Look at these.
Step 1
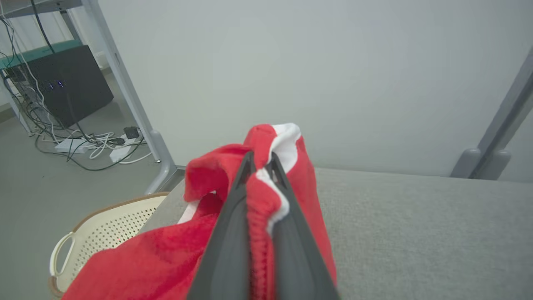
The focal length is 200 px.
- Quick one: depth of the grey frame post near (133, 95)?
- 0.666 m from the camera.
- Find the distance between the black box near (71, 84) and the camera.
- 1.339 m, roughly.
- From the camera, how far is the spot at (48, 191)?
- It's 0.930 m away.
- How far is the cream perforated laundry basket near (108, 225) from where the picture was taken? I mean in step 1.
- 0.588 m.
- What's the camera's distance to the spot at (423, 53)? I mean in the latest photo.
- Around 0.410 m.
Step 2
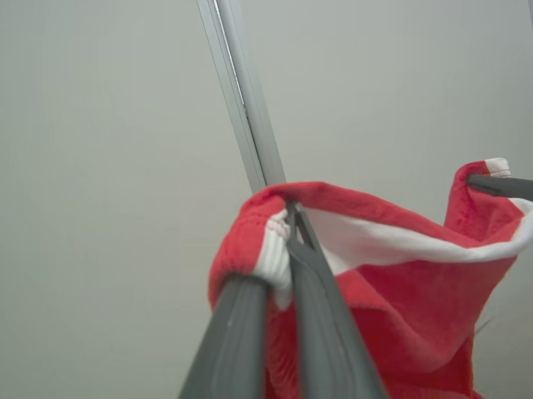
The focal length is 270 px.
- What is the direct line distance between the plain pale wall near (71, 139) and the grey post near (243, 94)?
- About 0.260 m.
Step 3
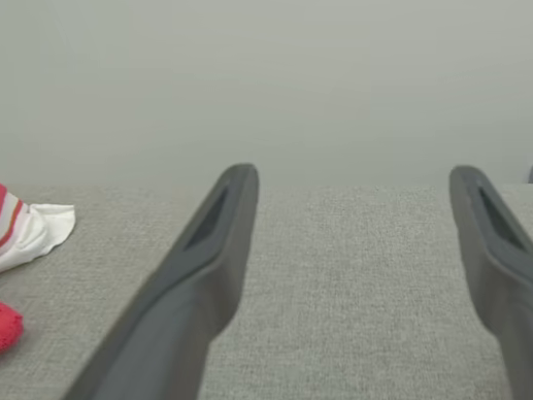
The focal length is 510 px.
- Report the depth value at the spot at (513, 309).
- 0.071 m or so.
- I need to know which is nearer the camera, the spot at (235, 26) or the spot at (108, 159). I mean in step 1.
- The spot at (235, 26) is closer to the camera.
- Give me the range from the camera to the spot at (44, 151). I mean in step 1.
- Close to 1.206 m.
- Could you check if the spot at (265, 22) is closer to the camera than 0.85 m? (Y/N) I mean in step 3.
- Y
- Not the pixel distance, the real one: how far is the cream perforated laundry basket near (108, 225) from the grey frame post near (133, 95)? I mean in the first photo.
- I get 0.410 m.
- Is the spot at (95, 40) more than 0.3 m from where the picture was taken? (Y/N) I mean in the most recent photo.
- Y
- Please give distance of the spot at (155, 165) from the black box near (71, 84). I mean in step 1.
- It comes to 1.028 m.
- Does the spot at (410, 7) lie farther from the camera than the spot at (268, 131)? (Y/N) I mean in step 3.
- N
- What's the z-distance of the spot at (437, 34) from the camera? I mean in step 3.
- I'd estimate 0.558 m.
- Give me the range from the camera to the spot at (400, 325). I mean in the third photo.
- I'd say 0.243 m.
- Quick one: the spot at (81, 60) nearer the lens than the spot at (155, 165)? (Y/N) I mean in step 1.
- N
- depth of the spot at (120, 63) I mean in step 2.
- About 0.397 m.
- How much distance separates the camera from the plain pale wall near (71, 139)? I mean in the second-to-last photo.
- The plain pale wall near (71, 139) sits about 0.381 m away.
